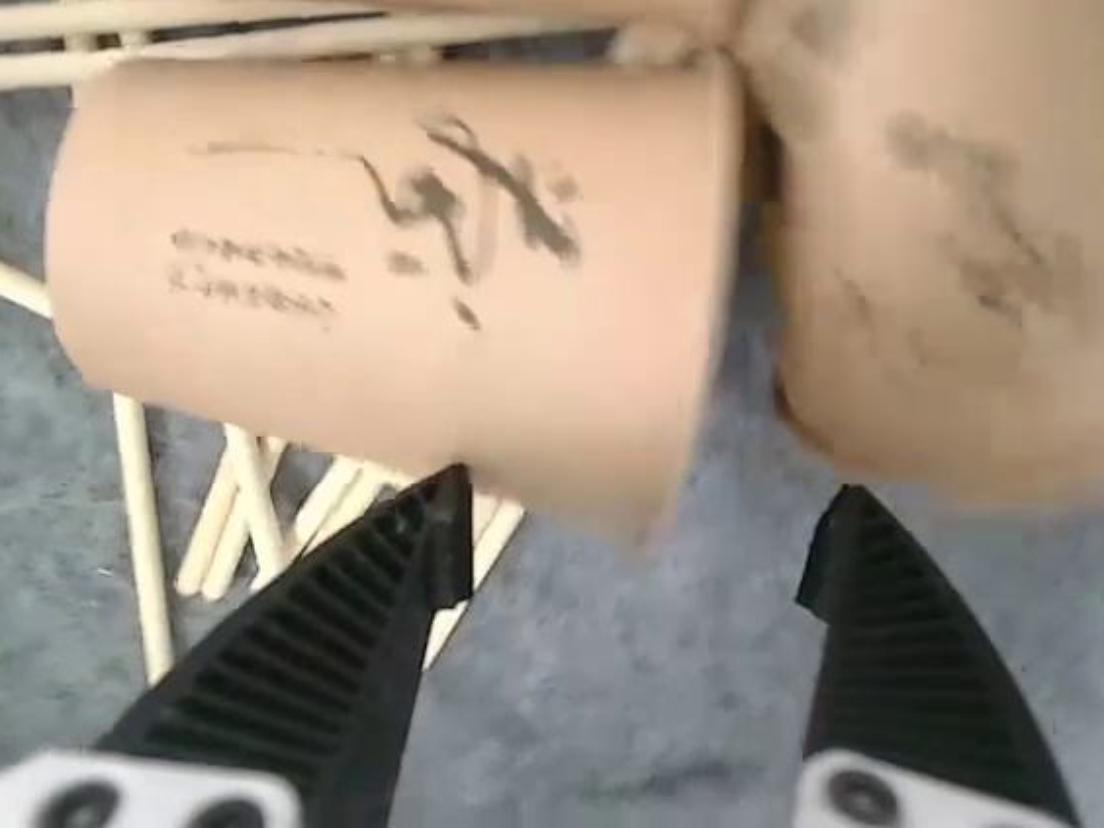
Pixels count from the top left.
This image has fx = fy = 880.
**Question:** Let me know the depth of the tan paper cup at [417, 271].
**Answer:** Somewhere near 0.108 m.

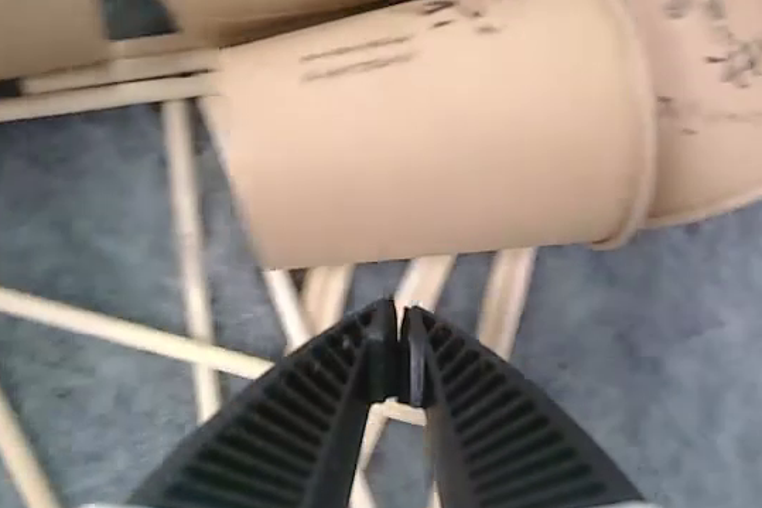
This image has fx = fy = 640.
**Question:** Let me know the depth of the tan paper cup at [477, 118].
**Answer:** Somewhere near 0.131 m.

